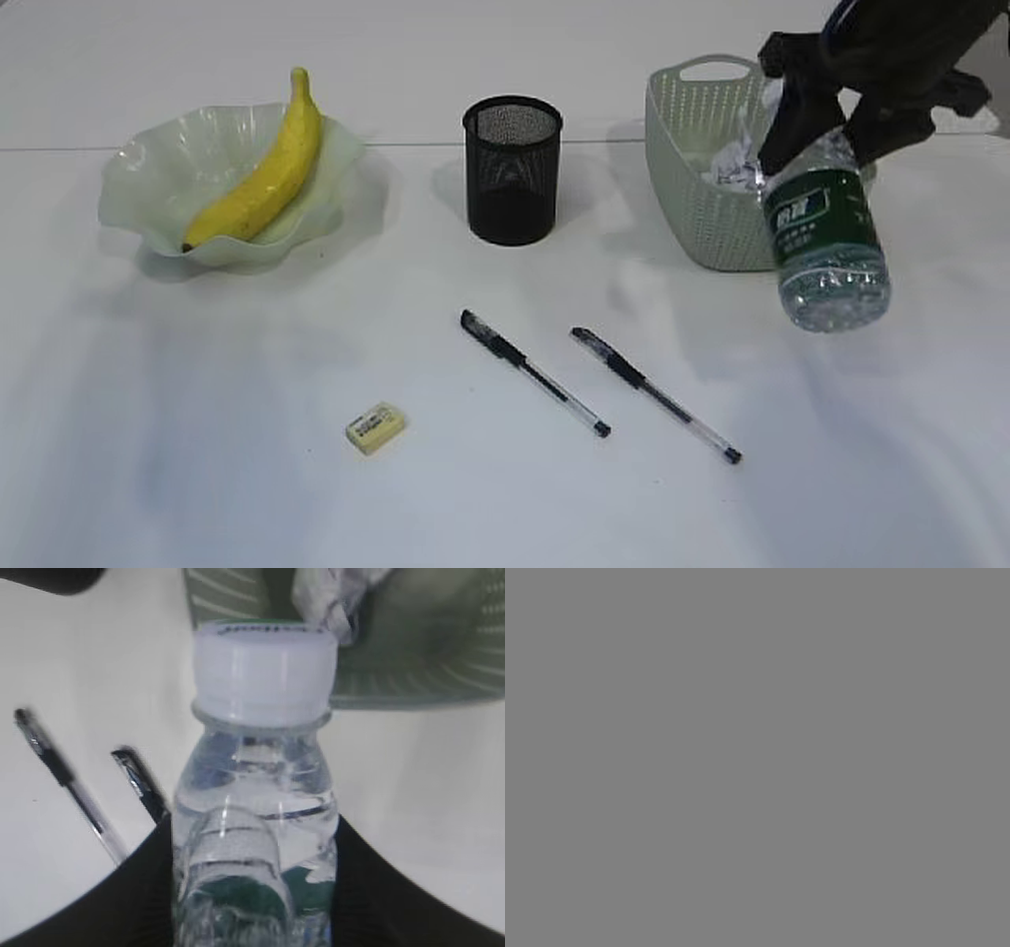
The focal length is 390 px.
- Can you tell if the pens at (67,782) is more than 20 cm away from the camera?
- yes
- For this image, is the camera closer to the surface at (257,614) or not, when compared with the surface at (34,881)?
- yes
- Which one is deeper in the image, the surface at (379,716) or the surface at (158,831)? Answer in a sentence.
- The farther one is the surface at (379,716).
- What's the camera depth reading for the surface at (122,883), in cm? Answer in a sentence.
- The depth is 7.8 cm.
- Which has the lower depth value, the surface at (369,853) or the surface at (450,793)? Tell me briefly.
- Should be the surface at (369,853).
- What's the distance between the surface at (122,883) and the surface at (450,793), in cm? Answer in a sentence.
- That's roughly 21.7 cm.
